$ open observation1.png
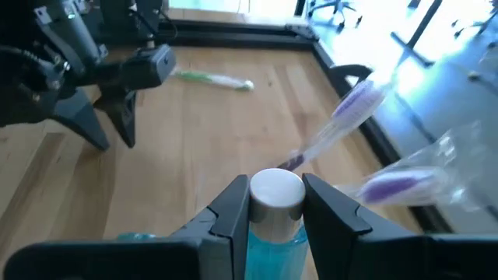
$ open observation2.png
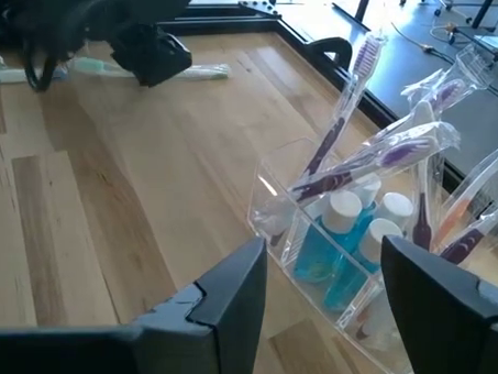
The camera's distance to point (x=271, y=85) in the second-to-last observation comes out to 42.4cm.
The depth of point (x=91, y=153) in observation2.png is 36.9cm.
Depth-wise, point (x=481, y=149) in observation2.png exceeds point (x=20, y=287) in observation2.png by 165.6cm.
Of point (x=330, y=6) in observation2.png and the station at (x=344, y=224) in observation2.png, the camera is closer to the station at (x=344, y=224) in observation2.png.
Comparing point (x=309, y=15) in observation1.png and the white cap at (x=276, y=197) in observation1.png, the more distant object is point (x=309, y=15) in observation1.png.
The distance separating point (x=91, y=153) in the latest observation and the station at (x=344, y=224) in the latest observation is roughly 26.3cm.
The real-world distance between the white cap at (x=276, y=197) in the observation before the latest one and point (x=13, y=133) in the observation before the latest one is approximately 34.5cm.
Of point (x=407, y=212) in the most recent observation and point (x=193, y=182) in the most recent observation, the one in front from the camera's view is point (x=407, y=212) in the most recent observation.
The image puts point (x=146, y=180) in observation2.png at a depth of 35.3cm.
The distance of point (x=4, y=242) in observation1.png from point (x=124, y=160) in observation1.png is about 11.4cm.
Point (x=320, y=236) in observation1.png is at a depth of 8.0cm.
